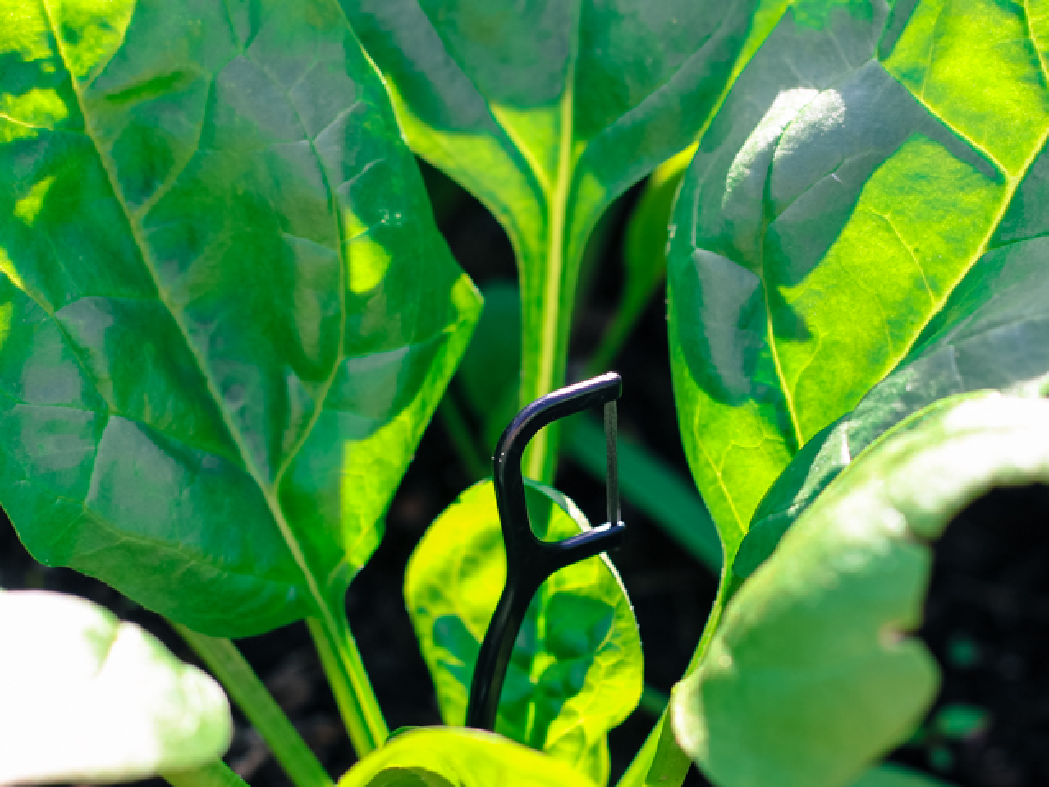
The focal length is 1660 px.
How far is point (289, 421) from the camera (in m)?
0.234
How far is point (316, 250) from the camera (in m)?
0.226
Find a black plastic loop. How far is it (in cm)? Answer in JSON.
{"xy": [527, 544], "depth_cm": 21.0}
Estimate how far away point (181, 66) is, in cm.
21.4
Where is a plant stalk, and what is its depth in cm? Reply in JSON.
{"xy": [265, 718], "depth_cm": 23.9}
